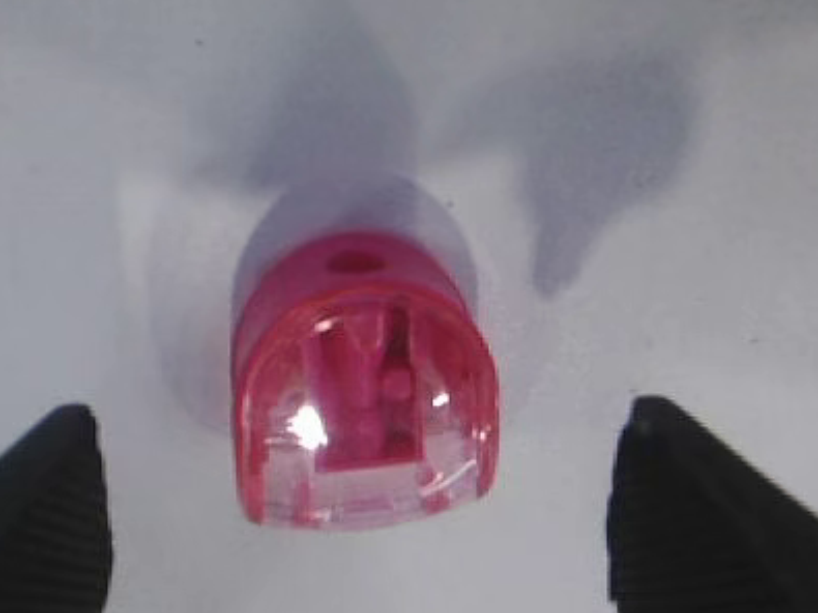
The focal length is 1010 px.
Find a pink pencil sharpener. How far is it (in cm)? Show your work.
Position in the image: (363, 365)
Edges: (361, 232), (369, 526)
Span in the image = sqrt((369 - 361)^2 + (526 - 232)^2) = 294 px
Real span ≈ 4.1 cm
Depth = focal length * real span / span in the image = 1010 * 4.1 / 294 = 14.1 cm
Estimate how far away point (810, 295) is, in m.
0.156
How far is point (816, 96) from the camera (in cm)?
14.5
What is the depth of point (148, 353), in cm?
14.7
